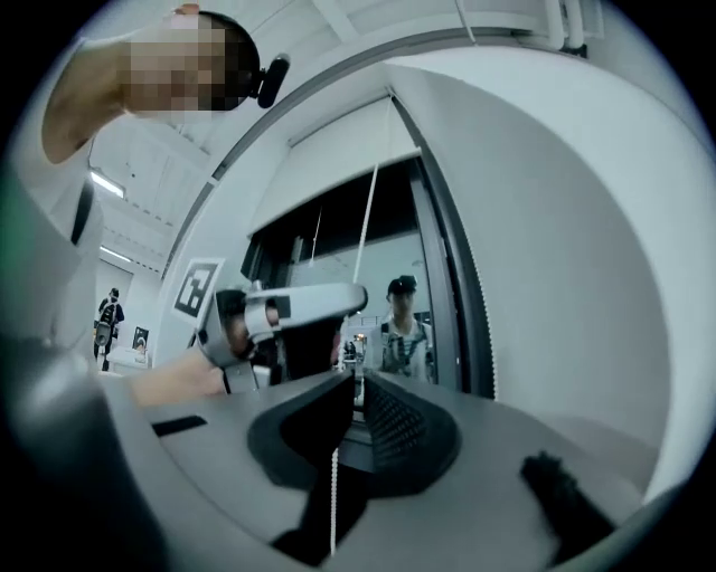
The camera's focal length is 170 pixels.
In the depth comparison of point (320, 267) and point (292, 258), the closer one is point (320, 267).
In the depth comparison of point (278, 321) and point (482, 278), the closer one is point (278, 321).
In the depth comparison of point (302, 301) and point (500, 361), the closer one is point (302, 301).
Point (427, 248) appears at a camera distance of 32.6 cm.
Measured point to point, point (482, 278) and point (500, 361) are 12.2 cm apart.
